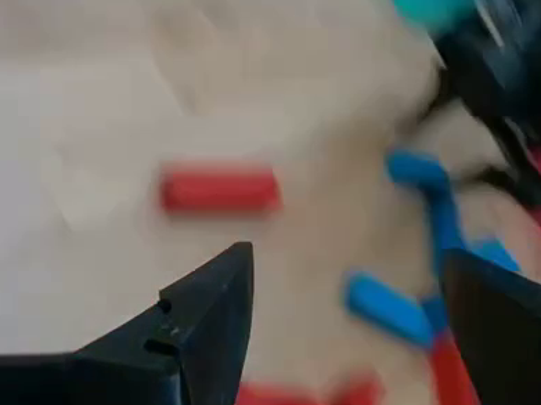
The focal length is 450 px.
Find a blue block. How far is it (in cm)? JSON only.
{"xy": [378, 304], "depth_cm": 32.5}
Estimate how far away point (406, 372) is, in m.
0.34
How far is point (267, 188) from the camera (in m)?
0.30
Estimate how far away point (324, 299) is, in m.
0.31
